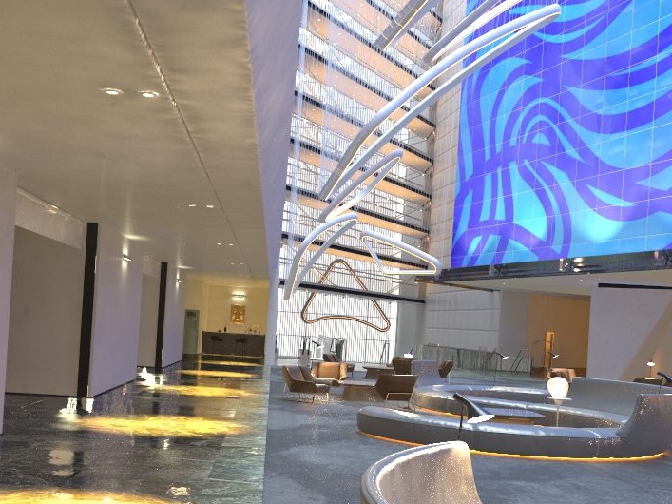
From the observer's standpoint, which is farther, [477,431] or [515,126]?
[515,126]

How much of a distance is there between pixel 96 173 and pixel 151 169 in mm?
952

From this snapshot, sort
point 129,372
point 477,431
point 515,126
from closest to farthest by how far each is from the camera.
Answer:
point 477,431 < point 129,372 < point 515,126

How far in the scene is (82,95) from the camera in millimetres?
6963

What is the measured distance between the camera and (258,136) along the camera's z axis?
8204 millimetres

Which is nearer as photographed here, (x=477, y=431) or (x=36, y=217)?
(x=477, y=431)

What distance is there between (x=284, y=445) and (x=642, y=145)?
23644 mm

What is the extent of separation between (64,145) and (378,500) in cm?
684

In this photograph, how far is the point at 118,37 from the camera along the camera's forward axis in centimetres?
548

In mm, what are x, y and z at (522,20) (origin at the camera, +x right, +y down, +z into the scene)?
(5873, -7274, 27551)

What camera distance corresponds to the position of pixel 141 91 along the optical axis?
6754mm

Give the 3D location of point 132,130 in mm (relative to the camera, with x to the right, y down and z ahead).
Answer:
(-1961, -1162, 8172)

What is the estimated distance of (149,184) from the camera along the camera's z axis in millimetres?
11386

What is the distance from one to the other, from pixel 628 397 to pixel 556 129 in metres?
22.3

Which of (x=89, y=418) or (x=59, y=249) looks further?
(x=59, y=249)

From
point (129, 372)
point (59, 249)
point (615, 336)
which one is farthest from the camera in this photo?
point (615, 336)

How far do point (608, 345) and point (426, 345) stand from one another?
26.5 meters

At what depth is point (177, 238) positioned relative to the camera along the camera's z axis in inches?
746

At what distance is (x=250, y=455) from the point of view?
10.4 meters

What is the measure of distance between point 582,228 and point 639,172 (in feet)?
11.5

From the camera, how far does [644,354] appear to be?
113 ft

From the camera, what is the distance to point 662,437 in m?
12.4

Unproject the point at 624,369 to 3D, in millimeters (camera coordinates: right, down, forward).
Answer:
(11549, 4712, 33836)
